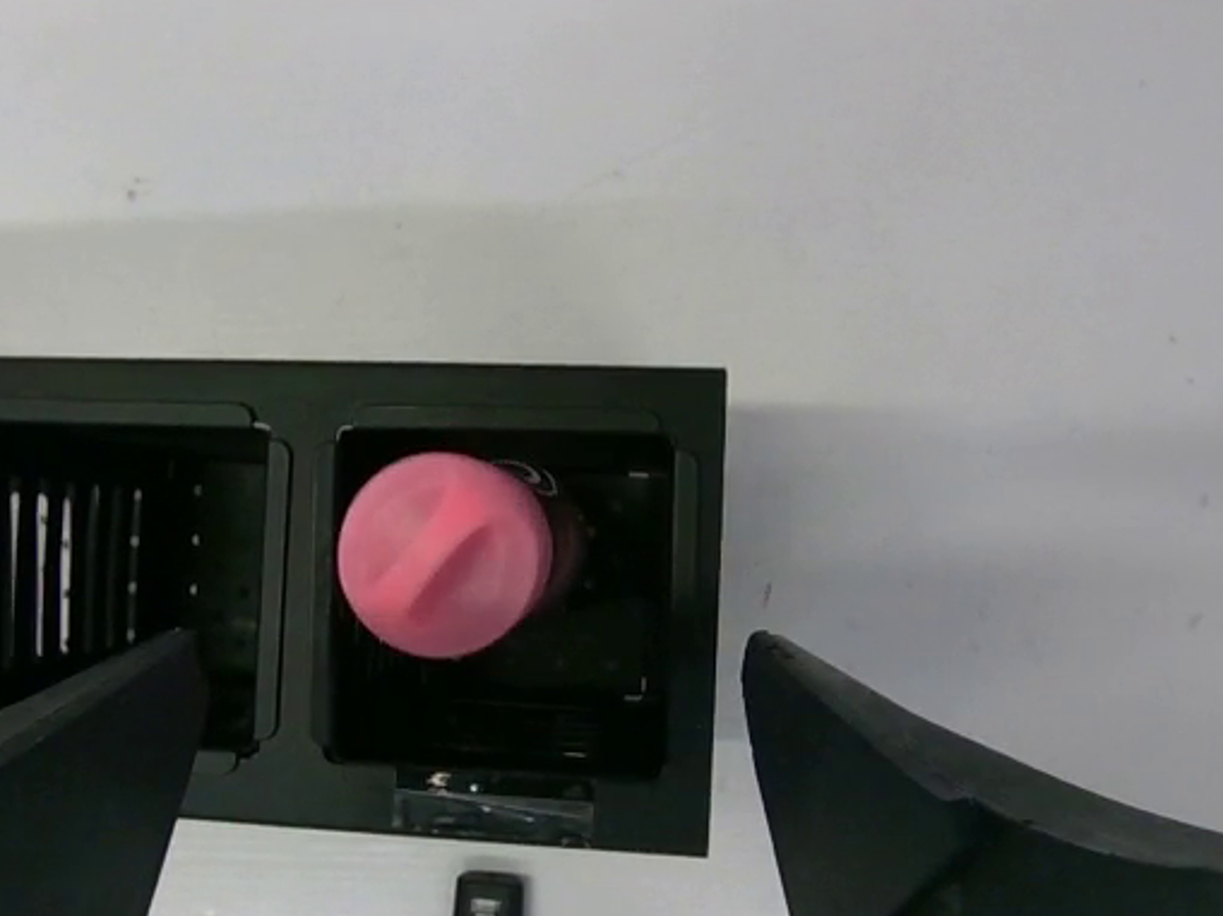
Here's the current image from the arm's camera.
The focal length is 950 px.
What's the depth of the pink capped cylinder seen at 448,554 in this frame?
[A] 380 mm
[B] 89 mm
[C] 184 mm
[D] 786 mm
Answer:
C
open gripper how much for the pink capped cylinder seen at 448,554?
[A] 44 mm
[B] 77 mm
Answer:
A
